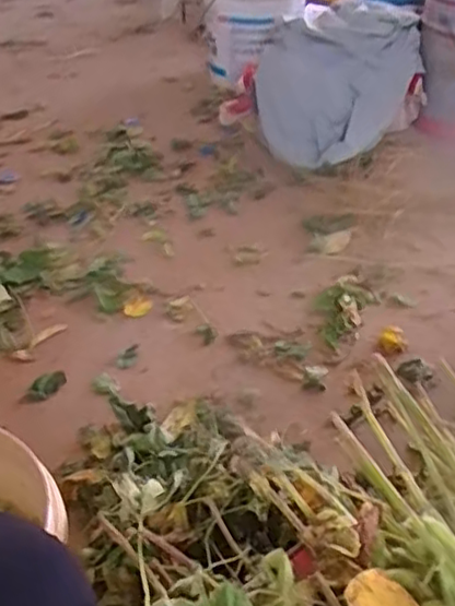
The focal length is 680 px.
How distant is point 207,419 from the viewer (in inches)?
36.02

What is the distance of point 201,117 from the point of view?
1.677m

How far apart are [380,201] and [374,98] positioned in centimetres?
25.8

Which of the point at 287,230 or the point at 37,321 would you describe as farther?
the point at 287,230

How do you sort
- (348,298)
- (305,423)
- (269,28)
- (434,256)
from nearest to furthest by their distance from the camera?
(305,423)
(348,298)
(434,256)
(269,28)

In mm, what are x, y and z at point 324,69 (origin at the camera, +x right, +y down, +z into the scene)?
(199, -479, 1478)

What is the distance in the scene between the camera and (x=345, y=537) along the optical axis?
42.9 centimetres

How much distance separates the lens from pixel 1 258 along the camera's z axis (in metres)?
1.186

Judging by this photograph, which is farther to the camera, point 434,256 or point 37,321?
point 434,256

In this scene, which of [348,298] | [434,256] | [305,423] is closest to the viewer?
[305,423]

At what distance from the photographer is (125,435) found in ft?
2.864

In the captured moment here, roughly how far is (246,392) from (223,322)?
0.144m

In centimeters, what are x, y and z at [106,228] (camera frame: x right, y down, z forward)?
(-23.0, -13.8, 130.4)

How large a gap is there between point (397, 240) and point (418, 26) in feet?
1.948

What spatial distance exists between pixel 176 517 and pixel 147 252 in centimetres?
64.9

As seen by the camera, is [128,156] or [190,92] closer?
[128,156]

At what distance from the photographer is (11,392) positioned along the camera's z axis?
0.938 metres

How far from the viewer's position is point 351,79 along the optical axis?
1473 mm

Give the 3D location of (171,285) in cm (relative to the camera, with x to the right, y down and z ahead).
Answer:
(-9.6, -2.7, 114.9)

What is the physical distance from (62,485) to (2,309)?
372mm

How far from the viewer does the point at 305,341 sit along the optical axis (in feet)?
3.398

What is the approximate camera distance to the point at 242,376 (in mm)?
990

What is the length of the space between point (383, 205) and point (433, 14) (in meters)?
0.489
